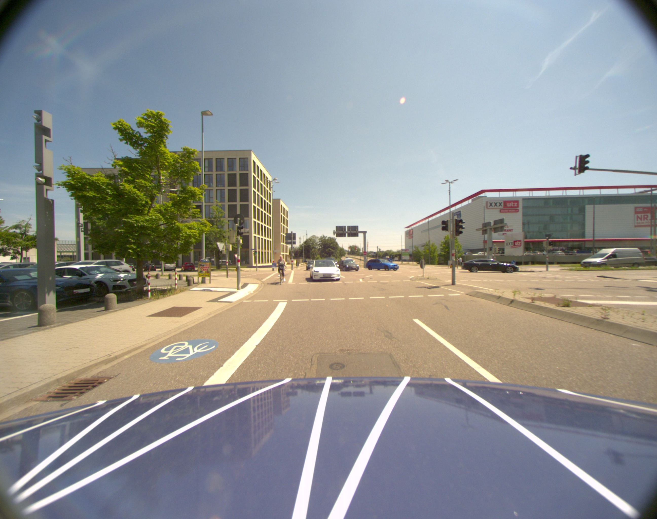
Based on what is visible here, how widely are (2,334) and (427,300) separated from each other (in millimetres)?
11171

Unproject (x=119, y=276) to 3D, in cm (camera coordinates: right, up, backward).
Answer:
(-963, -66, -1056)

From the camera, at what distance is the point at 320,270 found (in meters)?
15.2

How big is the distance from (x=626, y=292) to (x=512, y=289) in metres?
4.37

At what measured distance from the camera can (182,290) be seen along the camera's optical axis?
10.7 metres

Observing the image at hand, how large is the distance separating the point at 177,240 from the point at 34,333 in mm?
6415

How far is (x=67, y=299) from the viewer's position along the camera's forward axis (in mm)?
7827

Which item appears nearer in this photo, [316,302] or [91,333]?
[91,333]

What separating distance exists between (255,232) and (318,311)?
169 feet

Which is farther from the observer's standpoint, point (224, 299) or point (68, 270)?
point (68, 270)

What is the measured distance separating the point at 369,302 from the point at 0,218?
112 feet

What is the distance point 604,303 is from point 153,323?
13.7m

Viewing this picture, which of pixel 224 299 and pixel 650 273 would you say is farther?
pixel 650 273

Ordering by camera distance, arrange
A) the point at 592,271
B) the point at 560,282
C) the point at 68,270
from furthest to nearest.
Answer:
the point at 592,271, the point at 560,282, the point at 68,270

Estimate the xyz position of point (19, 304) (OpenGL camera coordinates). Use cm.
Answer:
(-993, -134, -737)

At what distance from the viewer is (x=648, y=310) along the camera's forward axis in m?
6.58

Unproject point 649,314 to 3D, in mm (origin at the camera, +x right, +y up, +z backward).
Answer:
(8350, -1355, -6031)

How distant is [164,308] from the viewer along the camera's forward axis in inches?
300

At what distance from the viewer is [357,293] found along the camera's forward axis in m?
10.2

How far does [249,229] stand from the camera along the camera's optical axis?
52.6 metres

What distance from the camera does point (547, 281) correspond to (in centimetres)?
1437

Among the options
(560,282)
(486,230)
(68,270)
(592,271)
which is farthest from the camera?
(486,230)

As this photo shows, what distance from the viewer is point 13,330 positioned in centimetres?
551
